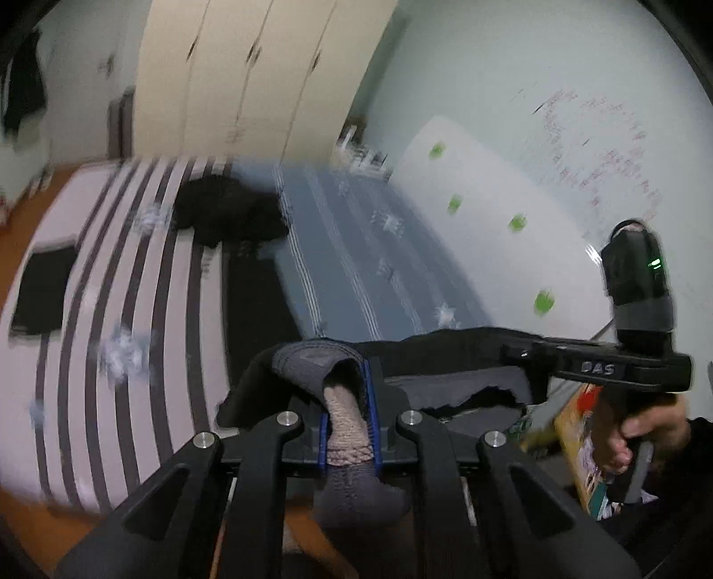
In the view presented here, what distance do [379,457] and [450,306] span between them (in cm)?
102.0

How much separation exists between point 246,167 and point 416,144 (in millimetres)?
1082

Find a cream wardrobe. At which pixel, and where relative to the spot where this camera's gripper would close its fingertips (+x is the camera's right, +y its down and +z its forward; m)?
[250, 67], offset (-0.666, -1.508, 1.133)

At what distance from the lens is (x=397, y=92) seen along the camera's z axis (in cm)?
177.5

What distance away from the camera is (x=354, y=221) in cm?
116.6

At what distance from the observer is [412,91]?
161.8cm

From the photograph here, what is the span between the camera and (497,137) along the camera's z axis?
3.518 feet

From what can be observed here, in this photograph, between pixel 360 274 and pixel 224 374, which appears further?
pixel 360 274

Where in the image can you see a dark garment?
(445,351)

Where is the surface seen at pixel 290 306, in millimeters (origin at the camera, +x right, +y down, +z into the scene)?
(-174, 50, 771)

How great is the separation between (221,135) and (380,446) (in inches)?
83.56

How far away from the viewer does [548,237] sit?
890 mm

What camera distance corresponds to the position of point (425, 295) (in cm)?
100.2

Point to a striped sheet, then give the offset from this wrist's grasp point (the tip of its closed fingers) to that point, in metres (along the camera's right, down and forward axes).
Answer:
[133, 276], offset (-0.657, -0.072, 0.501)

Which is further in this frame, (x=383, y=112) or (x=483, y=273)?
(x=383, y=112)

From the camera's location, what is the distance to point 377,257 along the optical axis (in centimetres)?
105.3

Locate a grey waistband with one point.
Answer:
[308,361]

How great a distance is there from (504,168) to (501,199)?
0.521 ft

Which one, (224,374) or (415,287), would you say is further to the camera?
(415,287)

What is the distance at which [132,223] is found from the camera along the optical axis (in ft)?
2.464

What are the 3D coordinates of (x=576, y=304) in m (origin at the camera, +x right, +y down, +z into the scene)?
(0.867, 0.060, 0.781)
